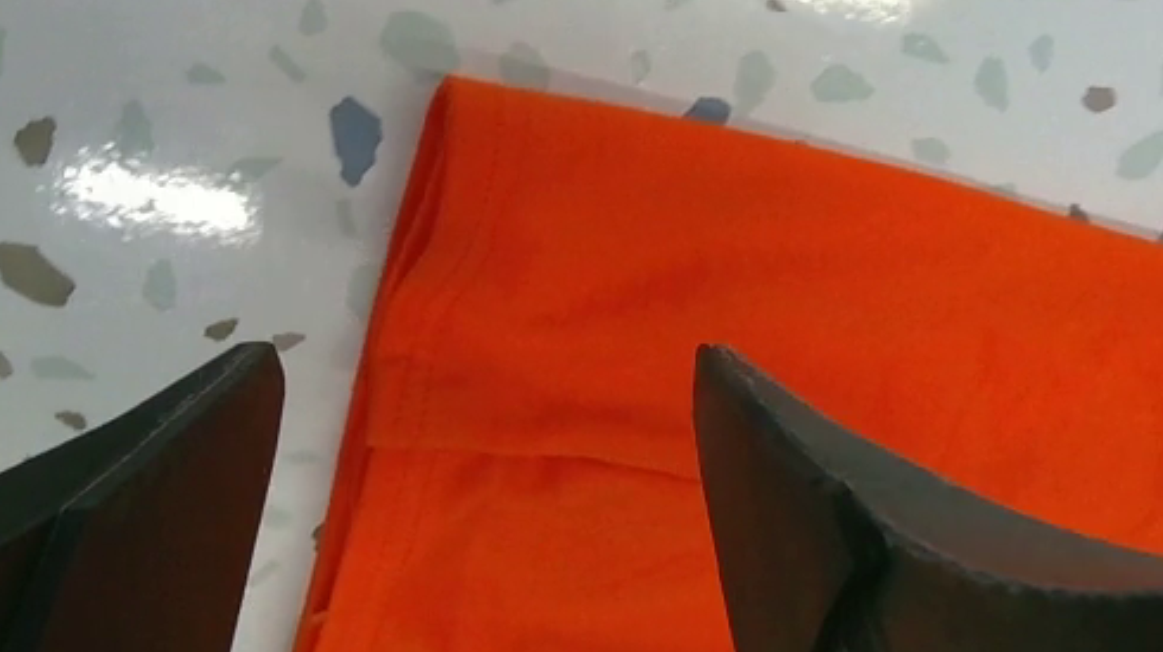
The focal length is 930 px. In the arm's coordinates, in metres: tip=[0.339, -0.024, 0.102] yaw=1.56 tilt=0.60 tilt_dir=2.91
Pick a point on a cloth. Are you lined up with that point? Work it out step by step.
Cloth: at (516, 615)
Where the gripper would land if it went straight down: (447, 221)
Error right in the picture ~ 0.017 m
Error up in the picture ~ -0.120 m
Picture right, in the arm's axes = (cos(yaw), sin(yaw)) = (cos(1.56), sin(1.56)) = (0.011, 1.000)
Picture up, in the arm's axes = (-sin(yaw), cos(yaw)) = (-1.000, 0.011)
Move = error right * picture right + error up * picture up = 0.017 * (0.011, 1.000) + (-0.120) * (-1.000, 0.011) = (0.120, 0.016) m
Target = tip + move = (0.339, -0.024) + (0.120, 0.016) = (0.459, -0.008) m
Length of the move = sqrt(0.120**2 + 0.016**2) = 0.121 m
Lined up (within 0.02 m)? 0.121 >= 0.02, so no
